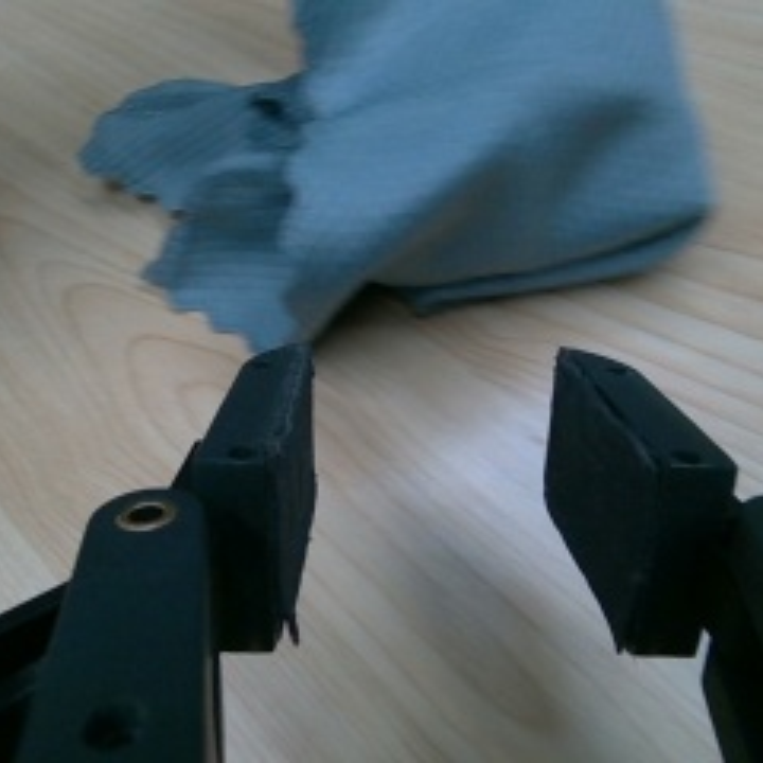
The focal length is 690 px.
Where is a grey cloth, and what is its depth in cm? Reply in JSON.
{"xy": [465, 166], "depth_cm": 13.7}
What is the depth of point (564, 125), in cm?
14.2
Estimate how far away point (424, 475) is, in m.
0.14
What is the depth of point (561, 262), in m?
0.16
